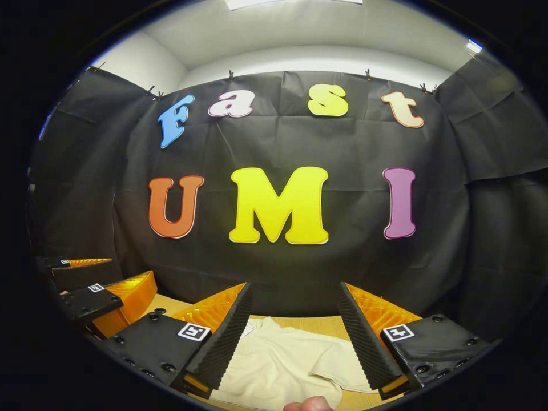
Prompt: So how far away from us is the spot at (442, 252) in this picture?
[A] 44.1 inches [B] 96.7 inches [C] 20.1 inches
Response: [C] 20.1 inches

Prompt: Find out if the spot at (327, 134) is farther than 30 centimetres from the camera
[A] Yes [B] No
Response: [A] Yes

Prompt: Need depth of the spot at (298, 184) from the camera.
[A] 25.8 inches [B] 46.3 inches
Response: [A] 25.8 inches

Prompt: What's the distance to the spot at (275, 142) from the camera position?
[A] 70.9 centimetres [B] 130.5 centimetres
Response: [A] 70.9 centimetres

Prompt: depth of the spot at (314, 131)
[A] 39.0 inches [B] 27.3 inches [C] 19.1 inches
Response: [B] 27.3 inches

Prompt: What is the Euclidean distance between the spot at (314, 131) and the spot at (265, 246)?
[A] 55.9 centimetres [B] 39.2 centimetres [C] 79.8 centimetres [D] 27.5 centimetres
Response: [A] 55.9 centimetres

